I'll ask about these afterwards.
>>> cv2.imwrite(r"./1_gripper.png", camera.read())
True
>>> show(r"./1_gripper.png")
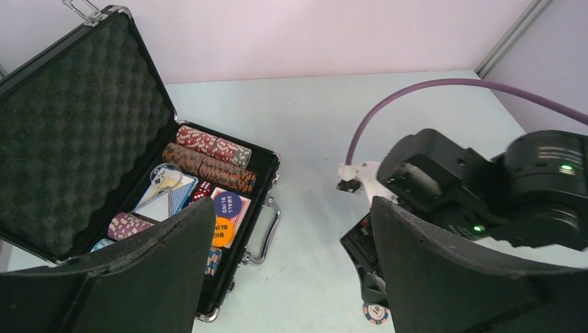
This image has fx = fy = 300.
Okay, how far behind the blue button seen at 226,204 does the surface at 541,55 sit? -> 10.8 inches
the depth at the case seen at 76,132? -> 14.8 inches
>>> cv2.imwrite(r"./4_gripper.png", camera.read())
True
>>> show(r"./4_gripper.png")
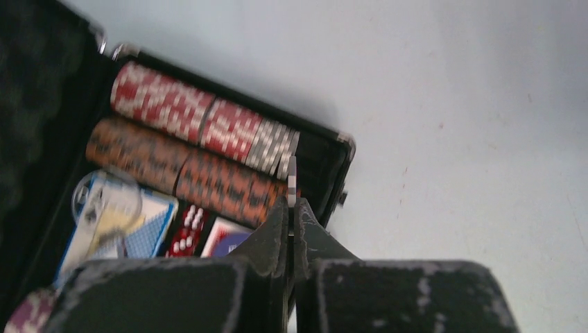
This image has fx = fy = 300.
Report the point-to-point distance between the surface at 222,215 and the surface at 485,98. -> 11.1 inches
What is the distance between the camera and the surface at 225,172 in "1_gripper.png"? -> 19.9 inches
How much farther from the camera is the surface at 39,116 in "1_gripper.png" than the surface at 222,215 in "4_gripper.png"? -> 3.2 inches
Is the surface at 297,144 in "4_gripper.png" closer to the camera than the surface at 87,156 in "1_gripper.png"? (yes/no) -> yes
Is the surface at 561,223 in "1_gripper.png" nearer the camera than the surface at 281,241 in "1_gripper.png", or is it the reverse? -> the surface at 561,223 in "1_gripper.png"
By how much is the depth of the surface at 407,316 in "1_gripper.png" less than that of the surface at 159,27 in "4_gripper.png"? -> 6.4 inches
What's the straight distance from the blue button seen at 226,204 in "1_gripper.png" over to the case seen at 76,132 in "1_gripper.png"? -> 8.9 inches
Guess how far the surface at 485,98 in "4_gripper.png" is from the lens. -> 11.9 inches
